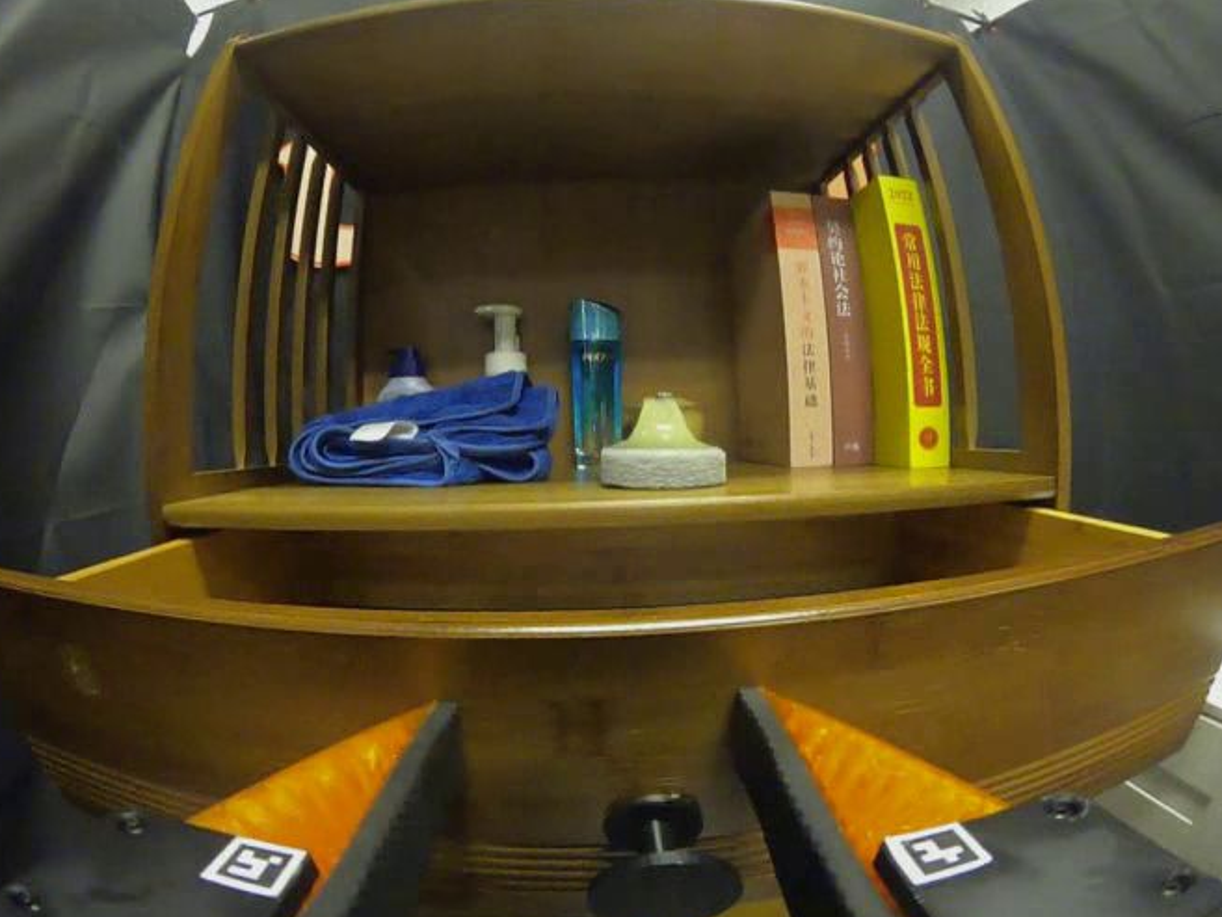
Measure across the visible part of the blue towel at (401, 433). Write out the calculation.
True size ≈ 20.4 cm
Endpoints: (295, 440), (555, 424)
Size in the image = √((555 − 295)² + (440 − 424)²) = 260 px
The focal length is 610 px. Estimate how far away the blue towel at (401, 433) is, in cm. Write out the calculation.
Distance from the camera = focal length × true size ÷ size in the image = 610 × 20.4 ÷ 260 = 47.9 cm
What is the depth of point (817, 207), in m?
0.503
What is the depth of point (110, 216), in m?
0.787
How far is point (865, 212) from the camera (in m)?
0.474
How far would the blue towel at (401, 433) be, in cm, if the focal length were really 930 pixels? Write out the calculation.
Distance from the camera = focal length × true size ÷ size in the image = 930 × 20.4 ÷ 260 = 73.0 cm
